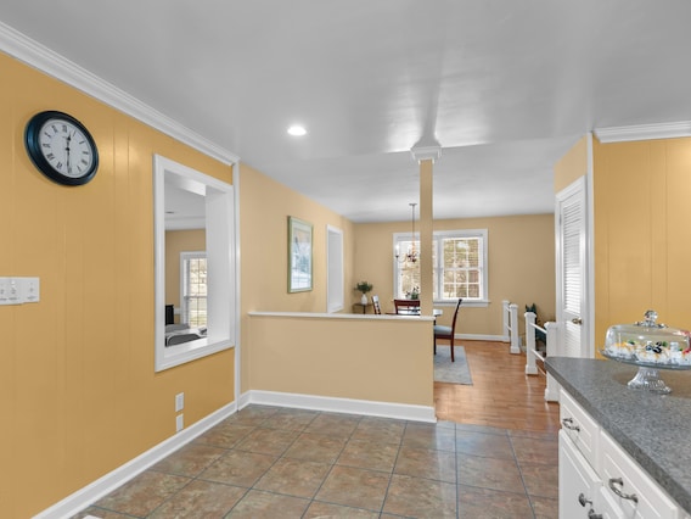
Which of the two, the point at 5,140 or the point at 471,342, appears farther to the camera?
the point at 471,342

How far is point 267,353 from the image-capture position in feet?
11.5

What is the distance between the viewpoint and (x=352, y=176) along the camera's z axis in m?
4.16

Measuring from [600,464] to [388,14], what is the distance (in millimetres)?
1772

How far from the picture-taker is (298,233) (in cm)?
480

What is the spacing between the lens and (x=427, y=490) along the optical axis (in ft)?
6.96

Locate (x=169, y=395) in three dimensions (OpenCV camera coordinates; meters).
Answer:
(-1.23, 0.95, 2.57)

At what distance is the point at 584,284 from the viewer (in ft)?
9.26

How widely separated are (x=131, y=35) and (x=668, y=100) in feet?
9.90

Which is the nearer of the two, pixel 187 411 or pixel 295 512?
pixel 295 512

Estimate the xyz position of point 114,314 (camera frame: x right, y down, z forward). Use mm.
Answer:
(-1370, 329, 2182)

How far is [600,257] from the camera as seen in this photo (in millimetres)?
2752

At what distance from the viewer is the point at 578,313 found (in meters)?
3.07

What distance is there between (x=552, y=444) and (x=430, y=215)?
2.00m

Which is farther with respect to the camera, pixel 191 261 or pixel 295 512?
pixel 191 261

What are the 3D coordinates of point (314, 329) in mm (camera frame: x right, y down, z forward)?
(-286, 648, 3380)

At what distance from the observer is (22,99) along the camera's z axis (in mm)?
1719

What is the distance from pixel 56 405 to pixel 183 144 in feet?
6.07

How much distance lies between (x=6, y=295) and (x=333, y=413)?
247 cm

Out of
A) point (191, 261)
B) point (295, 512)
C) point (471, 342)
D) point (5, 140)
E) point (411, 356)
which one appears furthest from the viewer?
point (191, 261)

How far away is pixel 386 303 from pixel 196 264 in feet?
13.4

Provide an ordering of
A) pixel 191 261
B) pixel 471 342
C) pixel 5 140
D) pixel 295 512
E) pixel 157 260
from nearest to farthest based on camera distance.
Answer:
pixel 5 140 < pixel 295 512 < pixel 157 260 < pixel 471 342 < pixel 191 261

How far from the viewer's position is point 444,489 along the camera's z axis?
2131 mm
